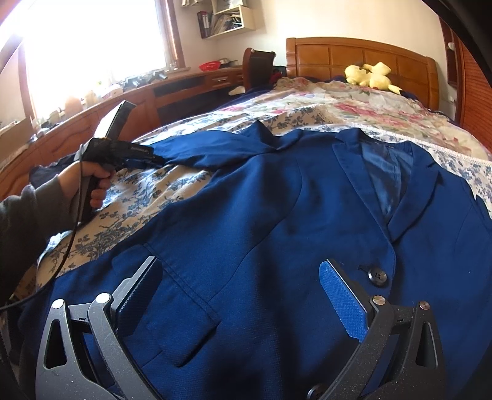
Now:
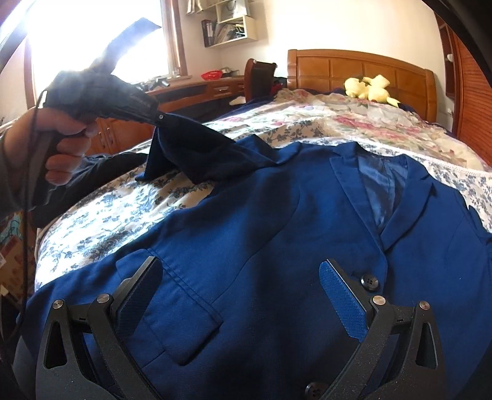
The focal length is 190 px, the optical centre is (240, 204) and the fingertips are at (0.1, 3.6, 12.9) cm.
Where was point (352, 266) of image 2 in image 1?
[358, 259]
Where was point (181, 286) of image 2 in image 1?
[178, 283]
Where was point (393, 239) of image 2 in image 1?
[401, 229]
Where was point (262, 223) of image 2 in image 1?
[262, 213]
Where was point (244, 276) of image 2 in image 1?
[243, 271]
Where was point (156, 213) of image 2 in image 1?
[153, 207]
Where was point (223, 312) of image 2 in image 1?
[220, 311]
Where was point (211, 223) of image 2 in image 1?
[208, 215]
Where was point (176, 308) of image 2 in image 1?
[172, 306]
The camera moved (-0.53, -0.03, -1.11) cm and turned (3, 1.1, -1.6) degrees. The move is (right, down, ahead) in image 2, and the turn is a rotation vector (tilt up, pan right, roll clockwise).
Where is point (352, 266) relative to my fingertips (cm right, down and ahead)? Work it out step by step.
Same point in image 1: (358, 259)
Lens distortion: too large to triangulate
Depth: about 14.6 cm
Right of the camera: about 10.3 cm
Down from the camera: about 5.7 cm
From the fingertips = (right, down, depth) - fingertips = (10.3, 5.7, 14.6) - (0.1, 3.6, 12.9) = (10.2, 2.1, 1.7) cm
Would closing now pinch that exact spot? no
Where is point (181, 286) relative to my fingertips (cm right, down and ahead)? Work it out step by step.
Same point in image 1: (178, 283)
Lens distortion: too large to triangulate
Depth: about 14.6 cm
Right of the camera: about -5.1 cm
Down from the camera: about 7.1 cm
From the fingertips = (right, down, depth) - fingertips = (-5.1, 7.1, 14.6) - (0.1, 3.6, 12.9) = (-5.2, 3.5, 1.7) cm
Would closing now pinch that exact spot? no
